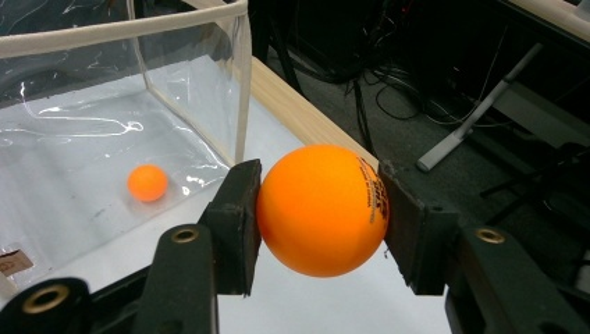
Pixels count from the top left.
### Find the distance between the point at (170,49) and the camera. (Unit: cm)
40.2

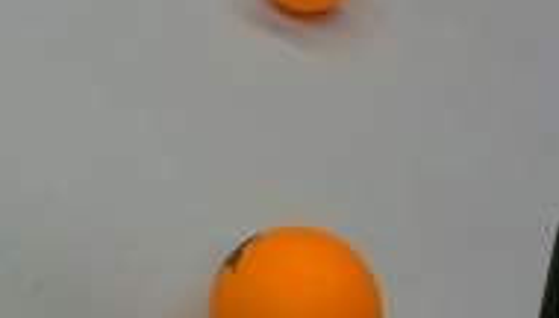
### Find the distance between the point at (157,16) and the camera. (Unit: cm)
26.2

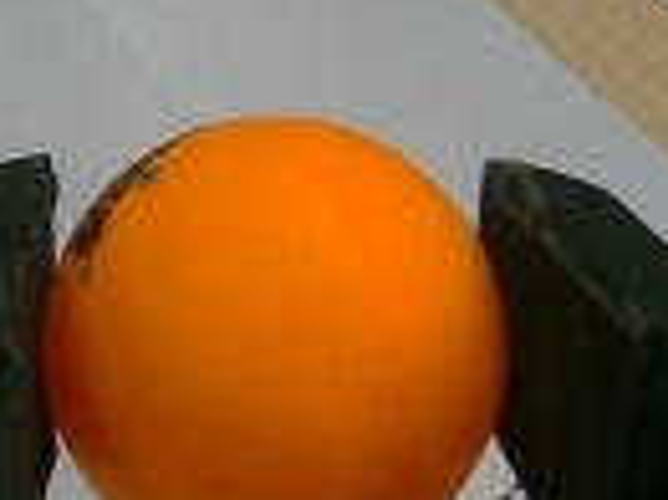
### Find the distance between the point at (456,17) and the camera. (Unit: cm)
41.6

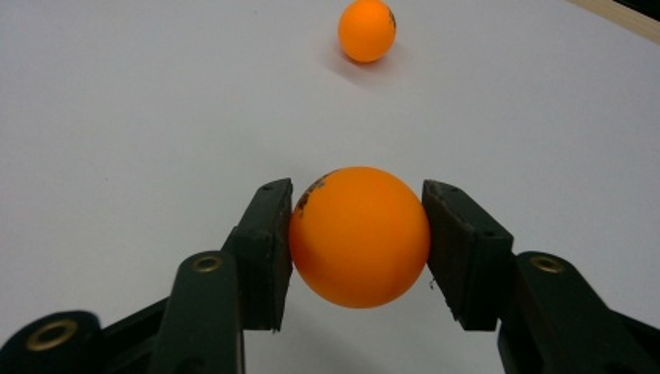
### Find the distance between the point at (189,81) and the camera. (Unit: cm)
22.2

